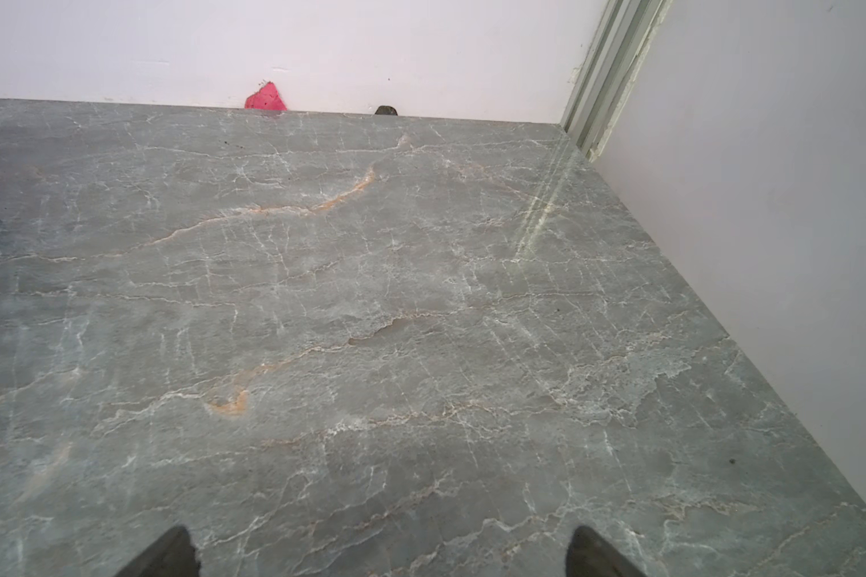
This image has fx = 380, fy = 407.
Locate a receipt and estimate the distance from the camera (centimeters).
The camera can't see the receipt from here.
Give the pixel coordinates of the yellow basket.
I don't see the yellow basket anywhere in the frame.
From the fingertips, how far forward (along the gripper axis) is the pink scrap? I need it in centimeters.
Around 35.4 centimeters to go.
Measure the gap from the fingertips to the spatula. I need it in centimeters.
I don't see the spatula anywhere in the frame.
